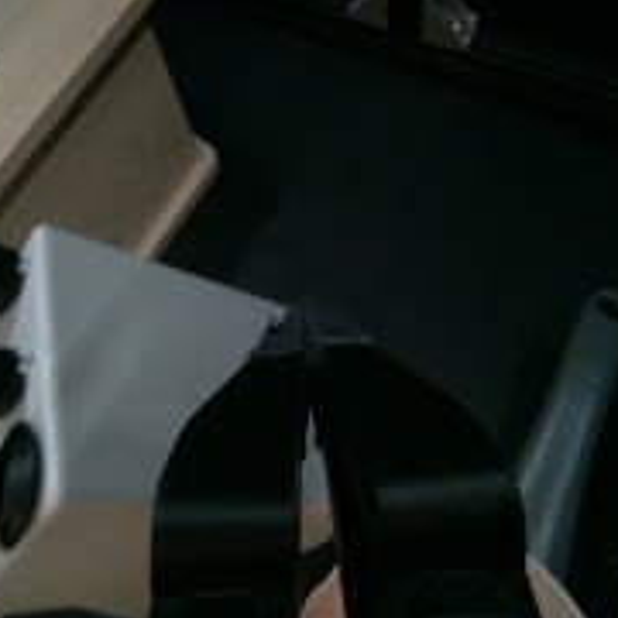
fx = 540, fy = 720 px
depth reading for the point at column 218, row 578 (cm)	7.2
distance camera to the point at column 427, row 454 (cm)	8.0
the point at column 259, row 533 camera depth (cm)	7.2
